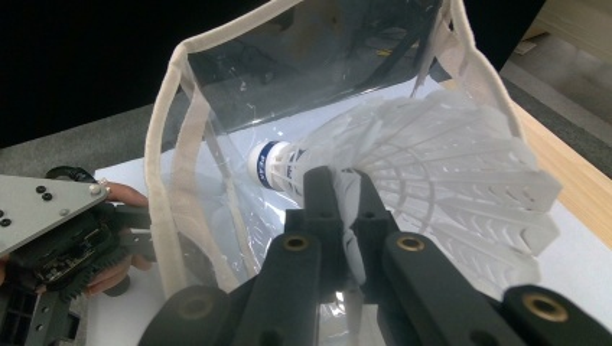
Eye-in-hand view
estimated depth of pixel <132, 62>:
1163 millimetres
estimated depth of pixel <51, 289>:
203 millimetres
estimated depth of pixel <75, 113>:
1231 millimetres
